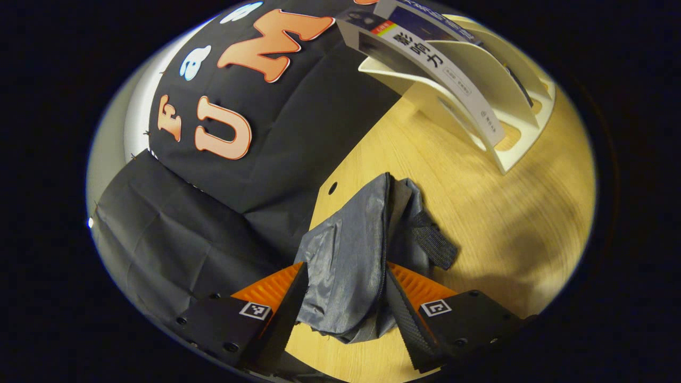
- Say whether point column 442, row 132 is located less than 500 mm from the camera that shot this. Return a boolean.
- True
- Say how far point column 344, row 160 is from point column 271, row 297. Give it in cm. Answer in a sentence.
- The estimated distance from point column 271, row 297 to point column 344, row 160 is 65 cm.
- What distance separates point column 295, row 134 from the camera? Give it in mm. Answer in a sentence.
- Point column 295, row 134 is at a depth of 610 mm.
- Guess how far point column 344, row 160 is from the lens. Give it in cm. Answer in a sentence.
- The camera sees point column 344, row 160 at a depth of 68 cm.
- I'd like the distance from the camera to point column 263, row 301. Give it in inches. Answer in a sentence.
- In camera coordinates, point column 263, row 301 has a depth of 3 in.
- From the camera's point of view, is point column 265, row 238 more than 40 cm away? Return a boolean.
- True
